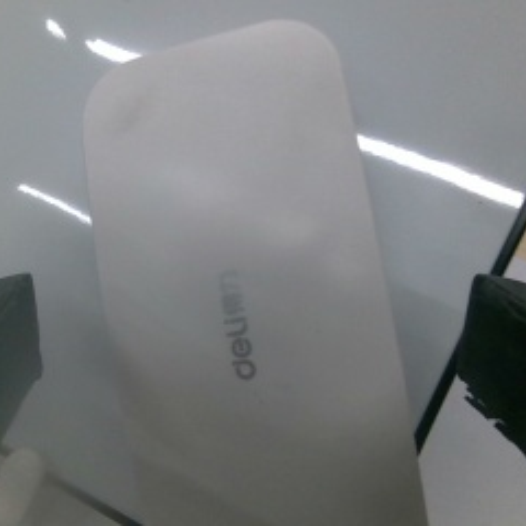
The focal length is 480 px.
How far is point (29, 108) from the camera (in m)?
0.143
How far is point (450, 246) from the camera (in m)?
0.114
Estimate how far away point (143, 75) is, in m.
0.128
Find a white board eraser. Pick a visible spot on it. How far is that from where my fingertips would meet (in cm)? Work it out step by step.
Where the fingertips would meet: pixel (245, 290), depth ~ 11.2 cm
White board eraser: pixel (248, 314), depth ~ 11.8 cm
Ahead = object depth - fingertip depth = 11.8 - 11.2 = 0.6 cm
Right of the fingertips ~ 0.1 cm
Down from the fingertips ~ 0.6 cm
Straight-line distance = sqrt(ahead**2 + right**2 + down**2) = sqrt(0.6**2 + 0.1**2 + 0.6**2) = 0.9 cm
